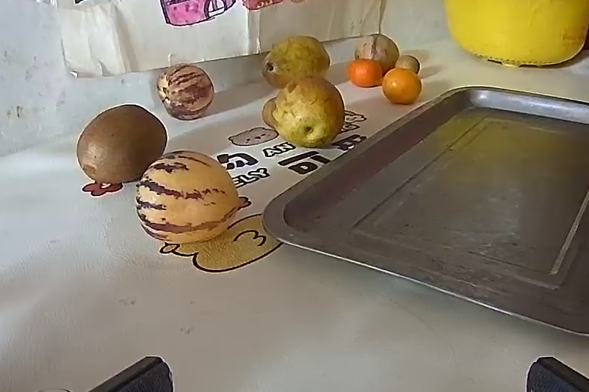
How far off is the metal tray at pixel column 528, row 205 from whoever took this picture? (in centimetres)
Maybe 32.3 centimetres.

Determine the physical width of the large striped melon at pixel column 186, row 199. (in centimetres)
Best guess: 5.3 centimetres.

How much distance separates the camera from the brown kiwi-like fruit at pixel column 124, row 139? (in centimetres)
It's roughly 34.8 centimetres from the lens.

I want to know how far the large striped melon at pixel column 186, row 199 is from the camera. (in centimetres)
I'd say 26.9 centimetres.

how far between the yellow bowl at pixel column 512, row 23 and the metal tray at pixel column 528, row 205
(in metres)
0.320 metres

